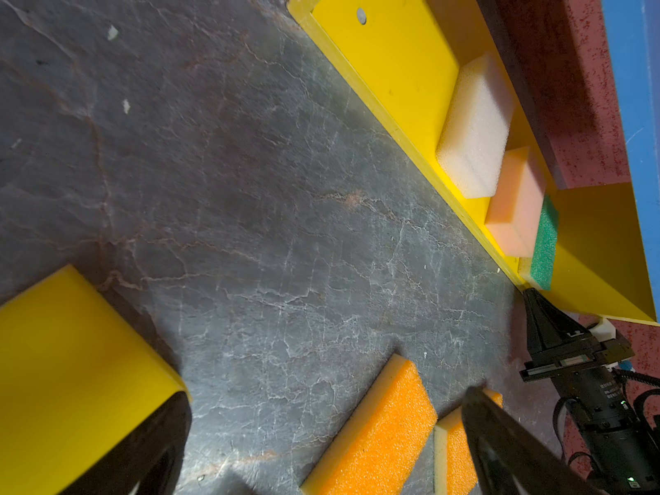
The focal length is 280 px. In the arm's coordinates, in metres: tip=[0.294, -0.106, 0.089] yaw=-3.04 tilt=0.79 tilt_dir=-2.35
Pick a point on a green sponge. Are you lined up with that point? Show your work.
Green sponge: at (534, 267)
Spot straight below the gripper: (235, 342)
Gap right in the picture ~ 0.391 m
Gap up in the picture ~ 0.026 m
Picture right, in the arm's axes = (cos(yaw), sin(yaw)) = (cos(-3.04), sin(-3.04)) = (-0.995, -0.101)
Picture up, in the arm's axes = (-sin(yaw), cos(yaw)) = (0.101, -0.995)
Move = gap right * picture right + gap up * picture up = 0.391 * (-0.995, -0.101) + 0.026 * (0.101, -0.995) = (-0.386, -0.065) m
Goal = tip + move = (0.294, -0.106) + (-0.386, -0.065) = (-0.092, -0.171) m
Length of the move = sqrt((-0.386)**2 + (-0.065)**2) = 0.391 m
Lined up (within 0.02 m)? 0.391 >= 0.02, so no
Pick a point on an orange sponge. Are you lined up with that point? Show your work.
Orange sponge: at (454, 475)
Spot straight below the gripper: (235, 342)
Gap right in the picture ~ 0.211 m
Gap up in the picture ~ -0.159 m
Picture right, in the arm's axes = (cos(yaw), sin(yaw)) = (cos(-3.04), sin(-3.04)) = (-0.995, -0.101)
Picture up, in the arm's axes = (-sin(yaw), cos(yaw)) = (0.101, -0.995)
Move = gap right * picture right + gap up * picture up = 0.211 * (-0.995, -0.101) + (-0.159) * (0.101, -0.995) = (-0.226, 0.137) m
Goal = tip + move = (0.294, -0.106) + (-0.226, 0.137) = (0.068, 0.031) m
Length of the move = sqrt((-0.226)**2 + 0.137**2) = 0.264 m
Lined up (within 0.02 m)? 0.264 >= 0.02, so no
